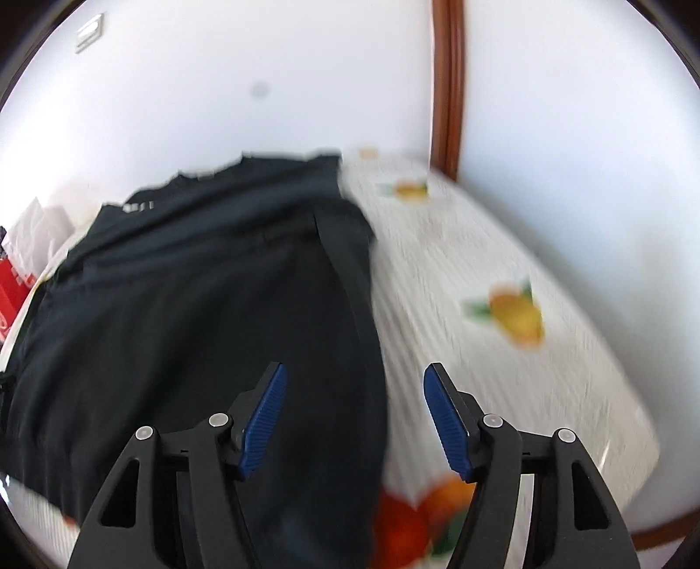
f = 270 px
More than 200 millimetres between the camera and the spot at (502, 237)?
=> Yes.
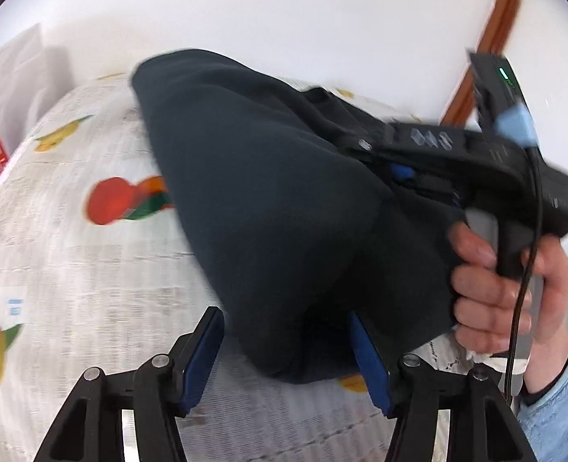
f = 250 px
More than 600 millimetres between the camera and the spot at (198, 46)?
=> No.
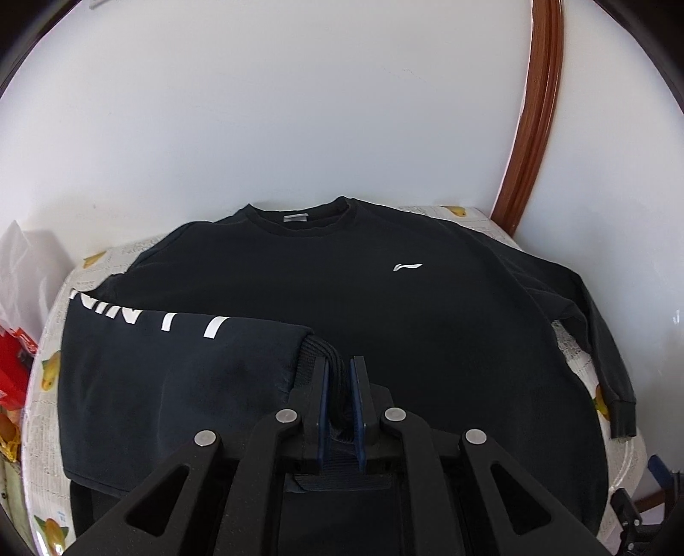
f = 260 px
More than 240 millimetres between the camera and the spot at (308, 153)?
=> Yes.
